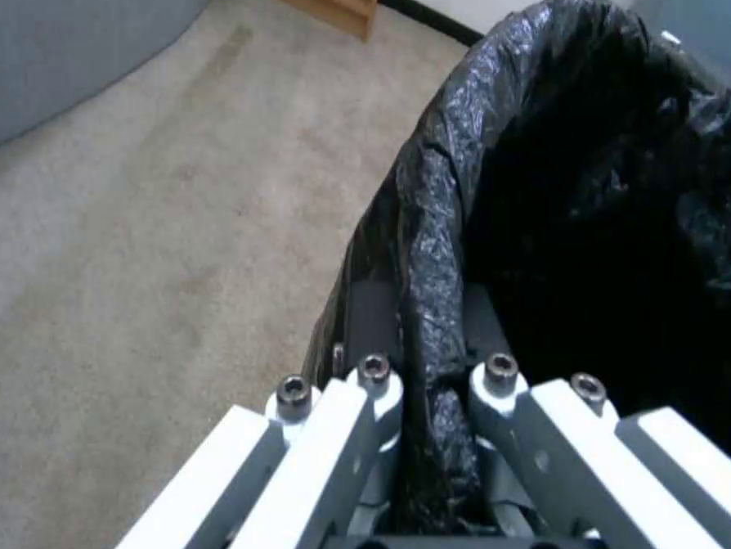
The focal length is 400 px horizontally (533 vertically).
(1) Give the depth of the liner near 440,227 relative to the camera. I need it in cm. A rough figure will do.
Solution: Close to 11 cm.
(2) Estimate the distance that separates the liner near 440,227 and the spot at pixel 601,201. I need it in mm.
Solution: It comes to 136 mm.
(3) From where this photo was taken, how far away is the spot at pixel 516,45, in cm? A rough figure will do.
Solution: Estimated at 13 cm.
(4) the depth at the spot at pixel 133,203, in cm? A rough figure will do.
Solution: Estimated at 60 cm.
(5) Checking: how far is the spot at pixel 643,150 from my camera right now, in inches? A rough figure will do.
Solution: About 7 in from the camera.
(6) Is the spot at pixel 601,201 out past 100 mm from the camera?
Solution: yes
